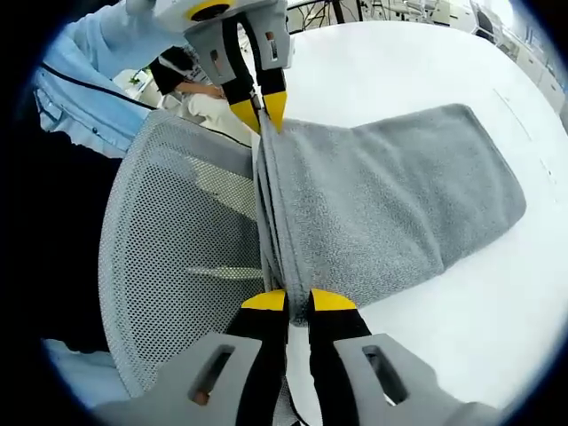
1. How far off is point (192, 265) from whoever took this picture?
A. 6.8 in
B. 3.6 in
A
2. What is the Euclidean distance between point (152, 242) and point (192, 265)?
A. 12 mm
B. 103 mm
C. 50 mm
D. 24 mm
C
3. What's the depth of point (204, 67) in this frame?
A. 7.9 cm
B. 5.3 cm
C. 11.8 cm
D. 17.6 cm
C
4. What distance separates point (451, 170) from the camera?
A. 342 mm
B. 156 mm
B
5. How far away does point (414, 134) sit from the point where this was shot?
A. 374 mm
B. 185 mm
B
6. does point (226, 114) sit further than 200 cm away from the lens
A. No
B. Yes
A
